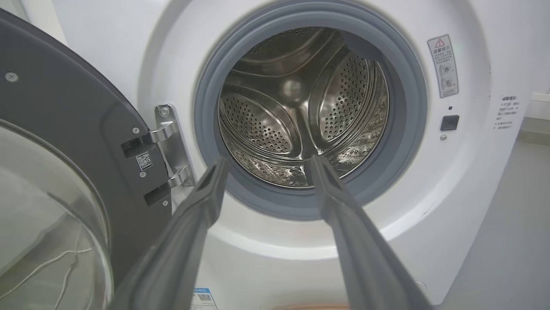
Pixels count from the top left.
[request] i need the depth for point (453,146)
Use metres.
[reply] 0.322 metres
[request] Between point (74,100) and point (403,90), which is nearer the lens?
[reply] point (74,100)
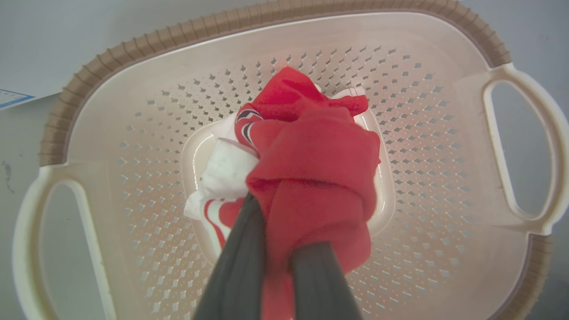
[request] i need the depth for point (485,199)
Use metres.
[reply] 0.185 metres
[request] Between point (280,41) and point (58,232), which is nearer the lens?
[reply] point (280,41)
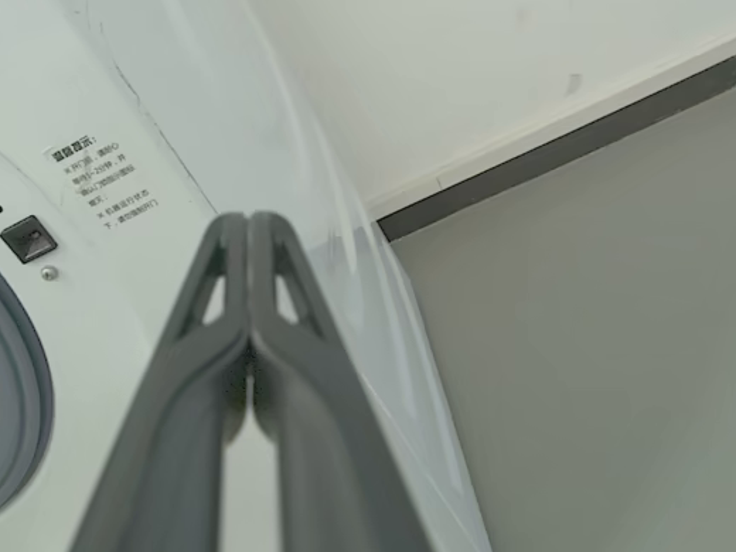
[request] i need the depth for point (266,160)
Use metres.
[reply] 0.489 metres
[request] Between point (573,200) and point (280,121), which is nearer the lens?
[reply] point (280,121)
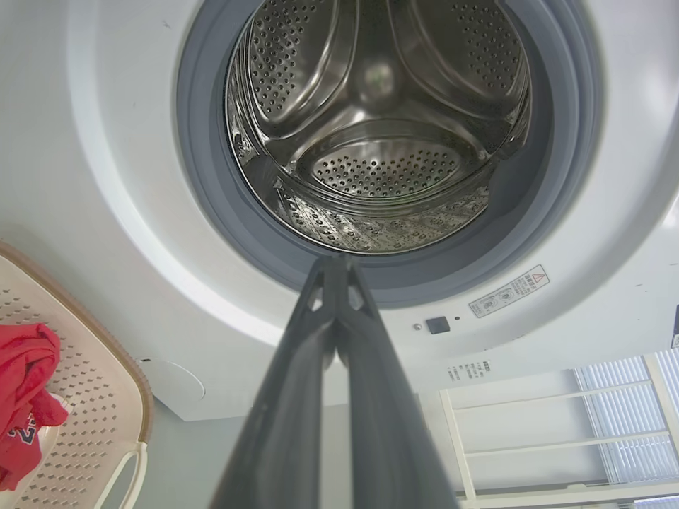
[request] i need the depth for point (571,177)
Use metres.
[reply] 0.282 metres
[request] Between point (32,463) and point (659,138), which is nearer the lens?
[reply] point (659,138)
